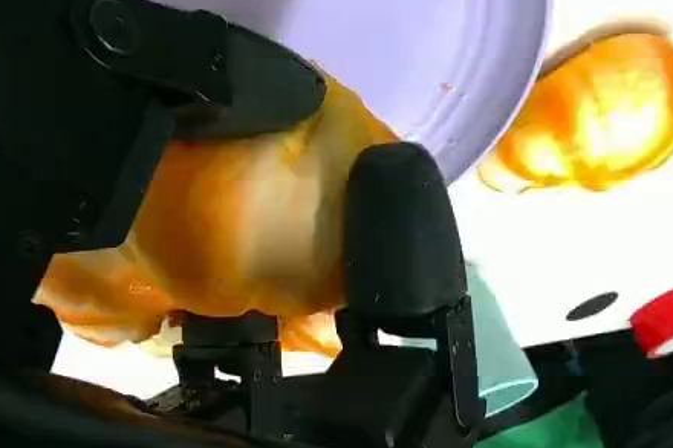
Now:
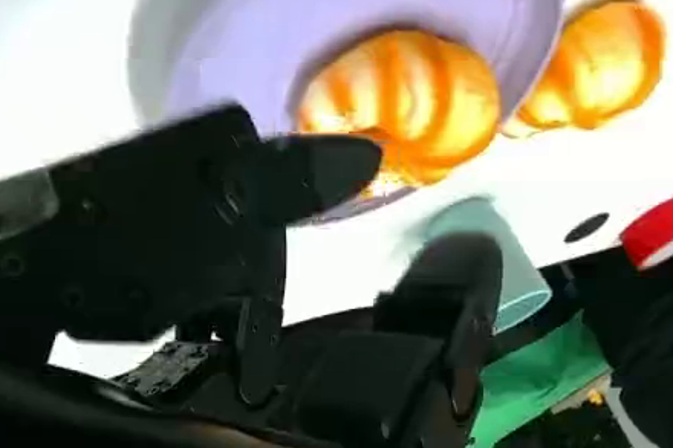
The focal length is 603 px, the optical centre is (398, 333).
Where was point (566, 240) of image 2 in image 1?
[568, 318]
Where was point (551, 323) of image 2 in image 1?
[549, 402]
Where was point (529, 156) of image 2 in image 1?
[524, 218]
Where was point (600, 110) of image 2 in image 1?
[610, 166]
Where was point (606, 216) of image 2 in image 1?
[614, 296]
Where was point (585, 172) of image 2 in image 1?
[591, 243]
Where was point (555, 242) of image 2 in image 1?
[557, 320]
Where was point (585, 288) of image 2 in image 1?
[589, 368]
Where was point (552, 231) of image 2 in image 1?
[552, 307]
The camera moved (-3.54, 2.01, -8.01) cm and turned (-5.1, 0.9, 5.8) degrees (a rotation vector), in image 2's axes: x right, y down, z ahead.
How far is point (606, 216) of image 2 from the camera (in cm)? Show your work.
Match in image 1: (614, 296)
Lens distortion: small
With the camera's turn undone = (614, 296) rotated by (5.1, -0.9, -5.8) degrees = (598, 221)
Parallax in x = 598 - 606 = -8 px, too small to triangulate
Depth ≈ 68.3 cm
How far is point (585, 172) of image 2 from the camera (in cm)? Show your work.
Match in image 1: (591, 243)
Lens distortion: small
With the camera's turn undone = (591, 243) rotated by (5.1, -0.9, -5.8) degrees = (571, 169)
Parallax in x = 571 - 585 = -14 px
Pixels from centre = 571 - 398 = 173 px
Depth = (focal length · move right - pixels from centre · move ahead) / parallax = (603 · (-3.54) - 173 · (-8.01)) / (-14) = (-2134.62 - (-1385.73)) / (-14) = -748.89 / (-14) = 53.5 cm
